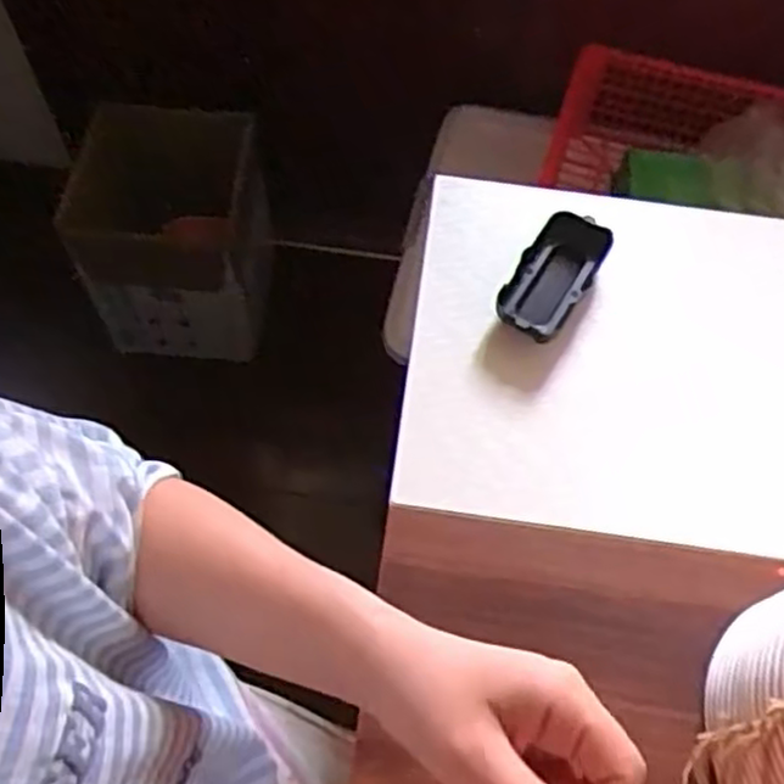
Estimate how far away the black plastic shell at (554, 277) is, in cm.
61.6
